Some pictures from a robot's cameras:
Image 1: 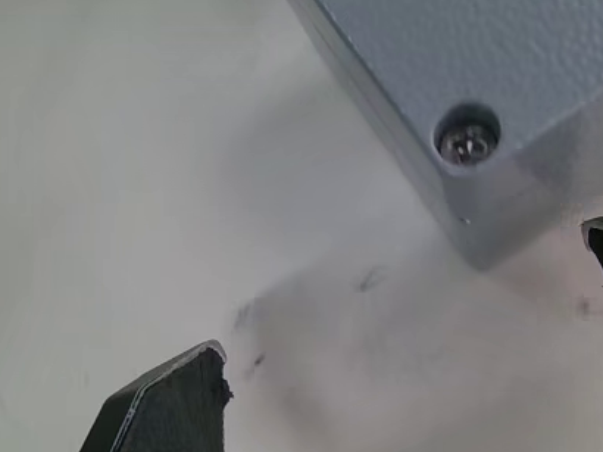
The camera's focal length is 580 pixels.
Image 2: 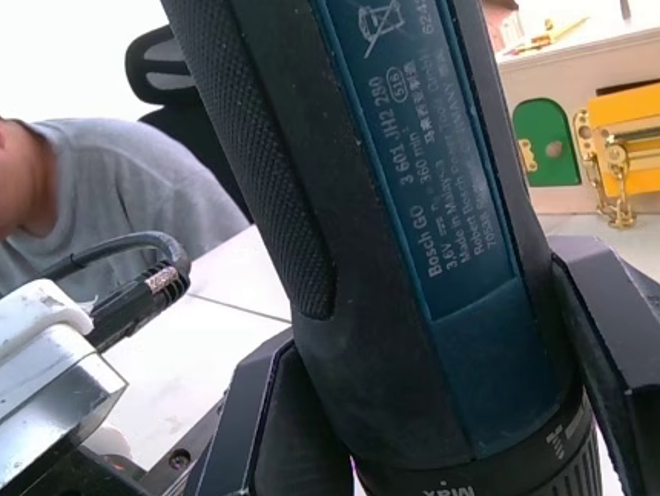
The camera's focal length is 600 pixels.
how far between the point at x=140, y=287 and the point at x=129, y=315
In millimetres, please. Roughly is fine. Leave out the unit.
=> 6
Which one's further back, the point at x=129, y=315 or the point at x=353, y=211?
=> point at x=129, y=315
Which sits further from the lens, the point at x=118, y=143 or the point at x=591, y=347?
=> point at x=118, y=143
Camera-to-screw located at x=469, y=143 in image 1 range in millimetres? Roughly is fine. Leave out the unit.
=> 68
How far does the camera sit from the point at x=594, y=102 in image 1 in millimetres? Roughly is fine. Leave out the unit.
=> 65
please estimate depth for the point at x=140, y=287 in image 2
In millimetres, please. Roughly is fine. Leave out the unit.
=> 128
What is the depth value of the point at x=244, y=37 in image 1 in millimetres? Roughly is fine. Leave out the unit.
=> 141
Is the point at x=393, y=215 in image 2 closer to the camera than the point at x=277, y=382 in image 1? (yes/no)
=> yes
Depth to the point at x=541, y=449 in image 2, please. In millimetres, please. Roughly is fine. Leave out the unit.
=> 72
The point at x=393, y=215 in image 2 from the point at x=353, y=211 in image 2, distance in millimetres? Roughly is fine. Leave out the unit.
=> 4
